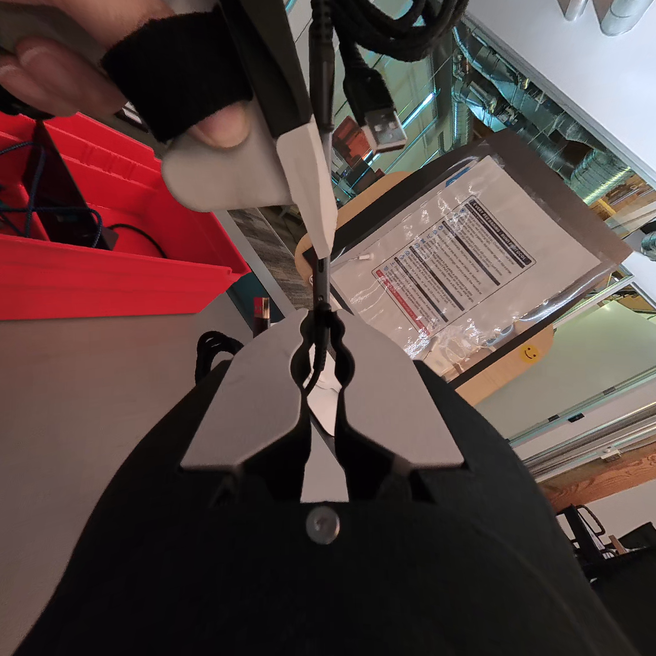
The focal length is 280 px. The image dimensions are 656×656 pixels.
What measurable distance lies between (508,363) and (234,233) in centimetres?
59.2

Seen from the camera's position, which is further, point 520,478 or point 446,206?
point 446,206

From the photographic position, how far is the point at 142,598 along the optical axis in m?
0.04

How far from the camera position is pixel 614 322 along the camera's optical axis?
3.50 meters

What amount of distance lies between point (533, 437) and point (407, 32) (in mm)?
4362

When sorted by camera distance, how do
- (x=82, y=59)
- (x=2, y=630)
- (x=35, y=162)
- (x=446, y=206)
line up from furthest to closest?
(x=446, y=206)
(x=35, y=162)
(x=2, y=630)
(x=82, y=59)

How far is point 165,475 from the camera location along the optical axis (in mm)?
62

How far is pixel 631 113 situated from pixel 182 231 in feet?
9.85

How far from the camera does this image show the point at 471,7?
2.21 meters

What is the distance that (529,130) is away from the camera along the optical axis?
343.0cm

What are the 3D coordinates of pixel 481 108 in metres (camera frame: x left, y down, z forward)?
(-1.934, -2.777, 3.596)

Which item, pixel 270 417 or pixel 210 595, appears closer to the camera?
pixel 210 595

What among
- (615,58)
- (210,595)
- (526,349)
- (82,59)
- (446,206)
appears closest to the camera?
(210,595)

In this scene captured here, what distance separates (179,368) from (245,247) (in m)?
0.40

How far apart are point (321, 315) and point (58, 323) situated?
0.27 m

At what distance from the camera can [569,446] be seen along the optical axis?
3.76 meters

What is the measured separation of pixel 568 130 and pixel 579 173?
692mm

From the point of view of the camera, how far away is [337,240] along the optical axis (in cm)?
42.9

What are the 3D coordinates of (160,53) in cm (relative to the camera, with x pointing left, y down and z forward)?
(4.9, -8.0, 8.2)

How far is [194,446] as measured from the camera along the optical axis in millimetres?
67

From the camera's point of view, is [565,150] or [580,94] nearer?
[580,94]

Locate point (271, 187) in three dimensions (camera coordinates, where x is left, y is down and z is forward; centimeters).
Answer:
(2.2, -5.4, 10.8)

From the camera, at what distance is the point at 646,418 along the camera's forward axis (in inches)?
134.31
